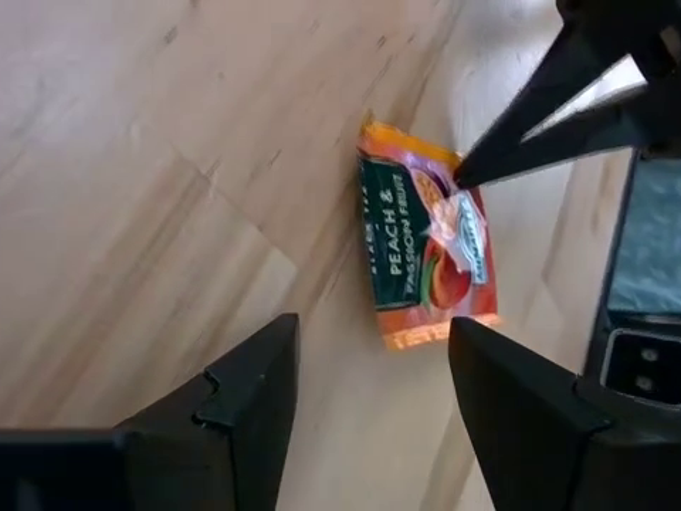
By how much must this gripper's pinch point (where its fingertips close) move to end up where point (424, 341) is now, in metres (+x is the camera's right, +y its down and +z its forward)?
(0.014, 0.005, 0.027)

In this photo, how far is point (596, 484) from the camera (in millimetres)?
57

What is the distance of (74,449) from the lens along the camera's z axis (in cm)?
3.4

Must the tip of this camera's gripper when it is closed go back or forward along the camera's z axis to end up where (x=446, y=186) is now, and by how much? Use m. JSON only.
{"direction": "forward", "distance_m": 0.037}

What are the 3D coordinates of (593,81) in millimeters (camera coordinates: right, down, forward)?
(78, -53, 140)

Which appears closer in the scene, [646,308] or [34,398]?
[34,398]

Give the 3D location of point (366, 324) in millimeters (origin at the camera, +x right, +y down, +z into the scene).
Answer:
(7, 19, 127)

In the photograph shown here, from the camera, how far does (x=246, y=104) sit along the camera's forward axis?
9.6 centimetres

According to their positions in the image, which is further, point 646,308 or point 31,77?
point 646,308

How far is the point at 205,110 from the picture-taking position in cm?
9.0

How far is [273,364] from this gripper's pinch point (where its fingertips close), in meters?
0.039

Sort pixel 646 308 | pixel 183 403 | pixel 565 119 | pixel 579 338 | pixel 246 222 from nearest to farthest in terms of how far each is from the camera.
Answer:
pixel 183 403
pixel 246 222
pixel 565 119
pixel 579 338
pixel 646 308

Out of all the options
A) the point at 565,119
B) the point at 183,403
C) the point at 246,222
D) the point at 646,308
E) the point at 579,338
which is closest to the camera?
the point at 183,403

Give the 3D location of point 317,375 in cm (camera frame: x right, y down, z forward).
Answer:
(-0.6, 3.0, 11.4)

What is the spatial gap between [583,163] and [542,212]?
0.211ft

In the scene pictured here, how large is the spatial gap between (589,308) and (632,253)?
7.627ft

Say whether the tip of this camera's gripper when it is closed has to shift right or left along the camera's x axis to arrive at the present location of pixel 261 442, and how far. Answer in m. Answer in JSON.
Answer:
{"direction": "left", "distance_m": 0.023}

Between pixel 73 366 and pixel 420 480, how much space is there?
11.6 cm

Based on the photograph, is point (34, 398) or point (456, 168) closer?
point (34, 398)

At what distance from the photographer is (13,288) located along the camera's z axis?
6.9 centimetres

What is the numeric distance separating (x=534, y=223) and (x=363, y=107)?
0.119 metres

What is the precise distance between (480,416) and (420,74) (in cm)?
10.0

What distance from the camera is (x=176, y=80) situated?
3.36 inches

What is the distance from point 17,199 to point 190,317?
0.035m

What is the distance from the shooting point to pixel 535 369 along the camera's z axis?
3.02 inches

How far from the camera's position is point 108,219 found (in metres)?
0.078

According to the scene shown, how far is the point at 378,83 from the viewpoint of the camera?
126 mm
